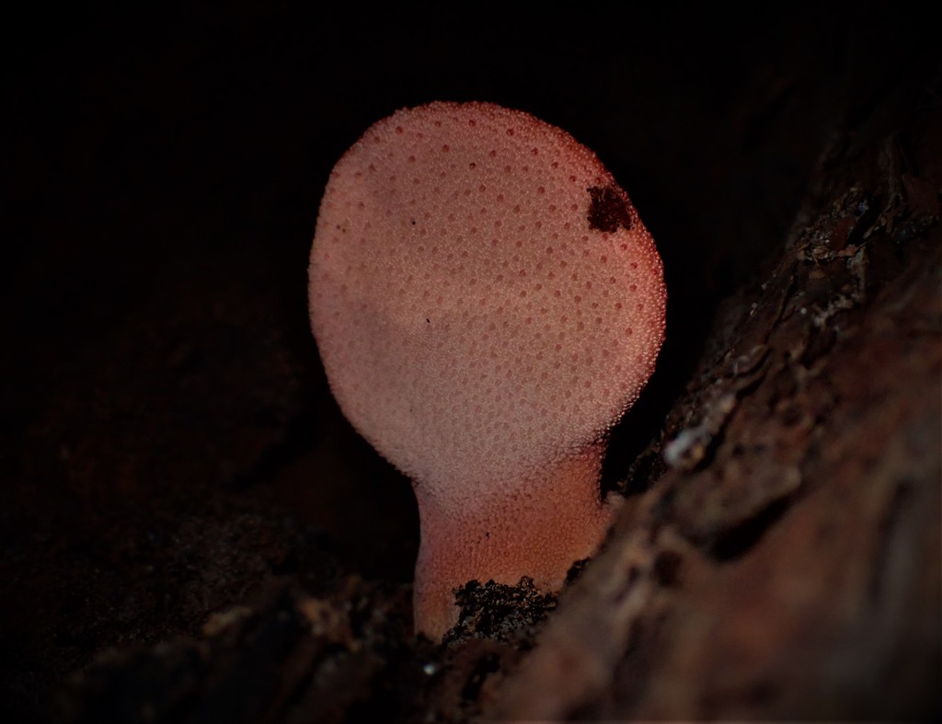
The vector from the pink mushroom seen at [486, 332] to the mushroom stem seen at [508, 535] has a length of 2.1 cm.
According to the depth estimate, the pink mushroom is 9.7 cm from the camera.
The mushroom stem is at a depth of 10.1 cm.
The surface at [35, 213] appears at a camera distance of 11.7 cm.
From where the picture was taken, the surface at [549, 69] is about 12.2 cm away.
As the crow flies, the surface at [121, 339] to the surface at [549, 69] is 6.3 cm.
